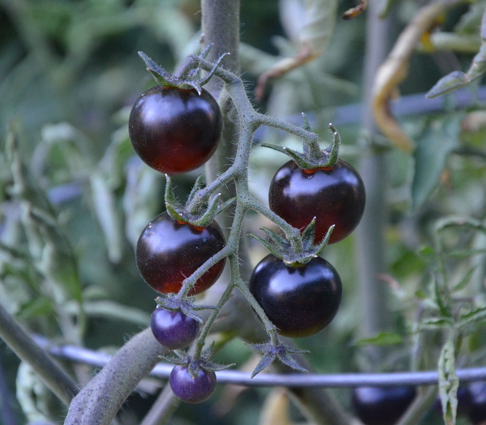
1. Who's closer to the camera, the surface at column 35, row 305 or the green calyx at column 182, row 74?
green calyx at column 182, row 74
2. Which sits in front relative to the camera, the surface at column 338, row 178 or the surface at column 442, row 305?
surface at column 338, row 178
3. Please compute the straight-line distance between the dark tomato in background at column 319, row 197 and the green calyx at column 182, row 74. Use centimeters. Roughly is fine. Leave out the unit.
6
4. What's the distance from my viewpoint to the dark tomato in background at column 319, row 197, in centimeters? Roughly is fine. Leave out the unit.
26
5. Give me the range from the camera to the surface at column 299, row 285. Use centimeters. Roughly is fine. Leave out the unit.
25
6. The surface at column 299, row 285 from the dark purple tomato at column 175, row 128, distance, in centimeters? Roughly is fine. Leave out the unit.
6
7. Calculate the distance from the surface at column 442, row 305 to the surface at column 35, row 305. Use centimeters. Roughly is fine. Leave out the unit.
18
